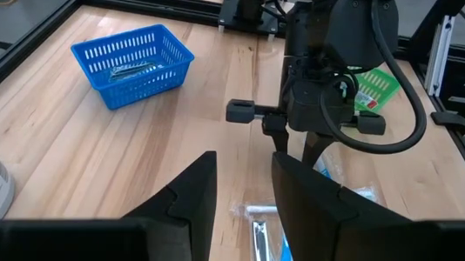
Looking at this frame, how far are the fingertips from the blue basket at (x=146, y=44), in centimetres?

42.6

